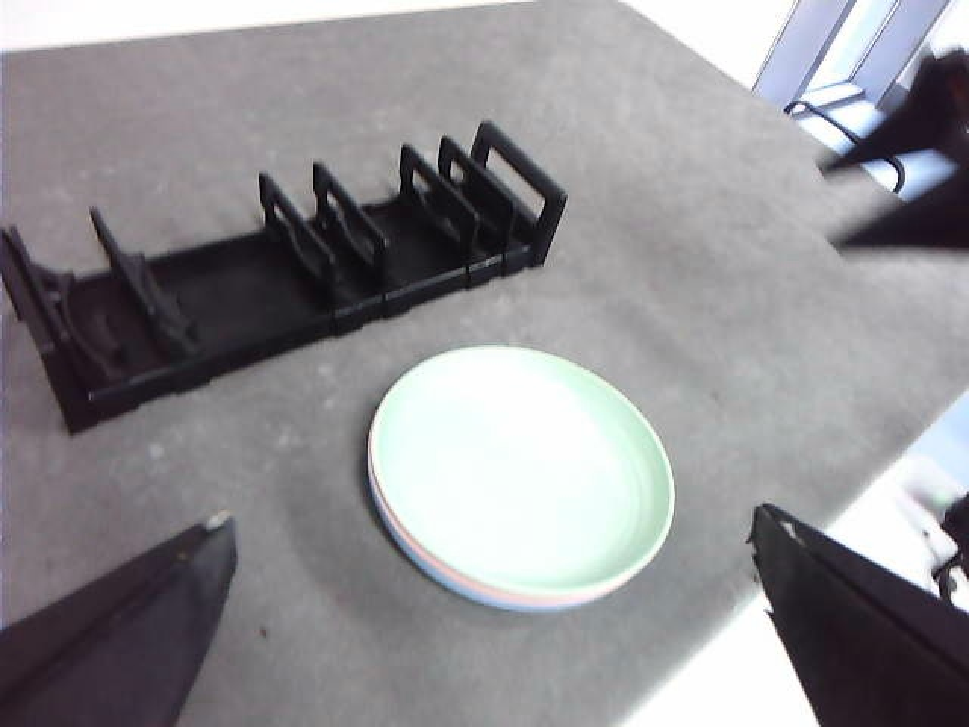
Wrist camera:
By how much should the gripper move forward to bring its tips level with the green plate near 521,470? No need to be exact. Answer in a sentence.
For the fingertips to be even with the green plate near 521,470, the arm must advance 32 cm.
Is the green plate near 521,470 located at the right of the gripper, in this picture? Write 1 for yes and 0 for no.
1
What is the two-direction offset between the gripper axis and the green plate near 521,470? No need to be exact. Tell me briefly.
You'd move 2 cm to the right and 17 cm down.
